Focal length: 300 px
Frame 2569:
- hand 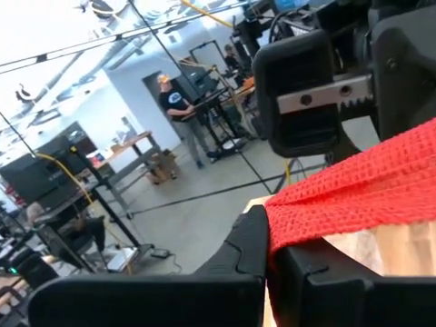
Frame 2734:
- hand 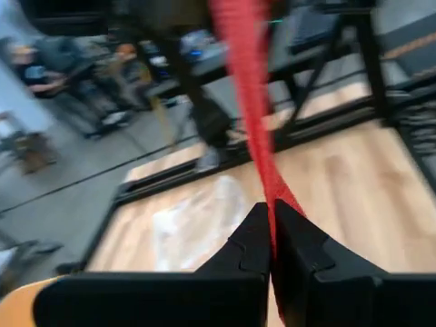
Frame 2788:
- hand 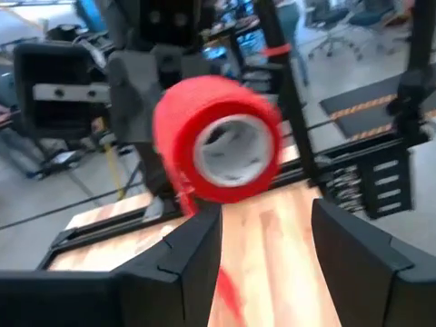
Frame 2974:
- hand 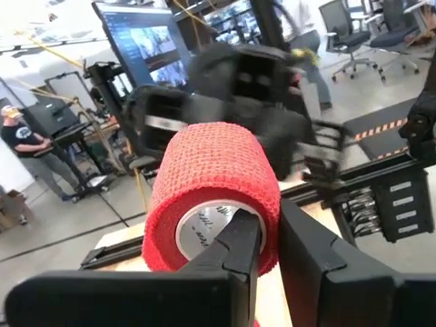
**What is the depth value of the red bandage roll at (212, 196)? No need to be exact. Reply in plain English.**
The photo places the red bandage roll at (212, 196) at a depth of 0.1 m.

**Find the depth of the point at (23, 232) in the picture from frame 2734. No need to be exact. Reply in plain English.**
Looking through the camera, the point at (23, 232) in the picture from frame 2734 is about 3.3 m away.

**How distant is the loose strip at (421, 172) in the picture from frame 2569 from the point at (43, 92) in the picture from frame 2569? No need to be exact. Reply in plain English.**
The vector from the point at (43, 92) in the picture from frame 2569 to the loose strip at (421, 172) in the picture from frame 2569 has a length of 5.2 m.

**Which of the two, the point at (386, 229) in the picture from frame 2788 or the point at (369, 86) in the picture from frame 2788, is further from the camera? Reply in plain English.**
Comparing the point at (369, 86) in the picture from frame 2788 and the point at (386, 229) in the picture from frame 2788, the more distant object is the point at (369, 86) in the picture from frame 2788.

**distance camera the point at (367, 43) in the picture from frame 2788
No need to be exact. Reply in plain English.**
From where the picture was taken, the point at (367, 43) in the picture from frame 2788 is about 4.1 m away.

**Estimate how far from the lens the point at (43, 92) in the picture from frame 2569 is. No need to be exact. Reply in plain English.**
The z-distance from the camera to the point at (43, 92) in the picture from frame 2569 is 4.5 m.

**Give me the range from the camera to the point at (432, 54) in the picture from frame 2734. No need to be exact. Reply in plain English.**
The point at (432, 54) in the picture from frame 2734 lies at roughly 2.1 m from the camera.

